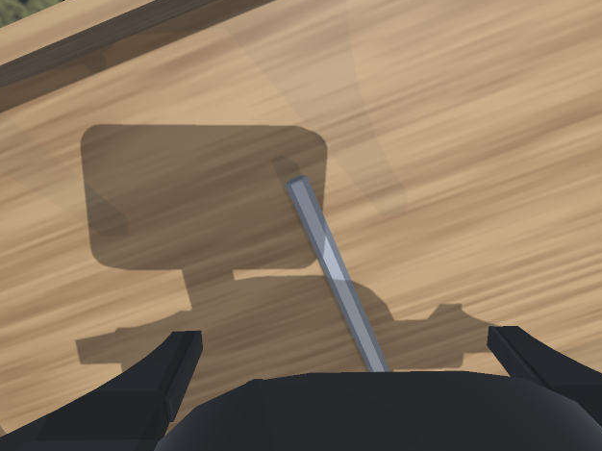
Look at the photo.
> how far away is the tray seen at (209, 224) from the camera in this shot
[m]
0.126 m
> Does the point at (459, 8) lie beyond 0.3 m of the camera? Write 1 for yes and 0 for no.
0
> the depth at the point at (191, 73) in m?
0.112 m
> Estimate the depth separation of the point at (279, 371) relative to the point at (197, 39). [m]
0.036 m
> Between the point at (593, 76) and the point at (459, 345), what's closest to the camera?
The point at (593, 76)
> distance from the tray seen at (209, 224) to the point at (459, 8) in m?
0.089 m
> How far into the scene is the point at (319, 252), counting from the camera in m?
0.125 m
